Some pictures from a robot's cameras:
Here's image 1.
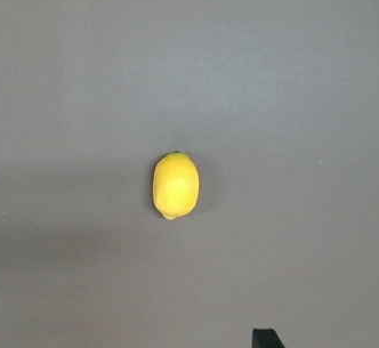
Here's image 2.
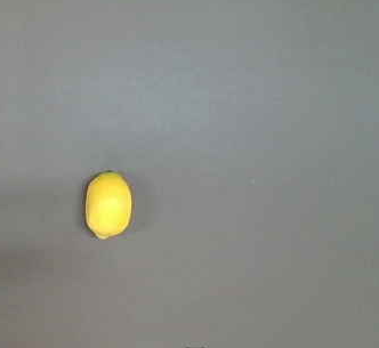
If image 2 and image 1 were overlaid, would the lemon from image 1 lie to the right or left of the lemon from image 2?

Right.

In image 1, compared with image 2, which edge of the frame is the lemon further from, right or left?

Left.

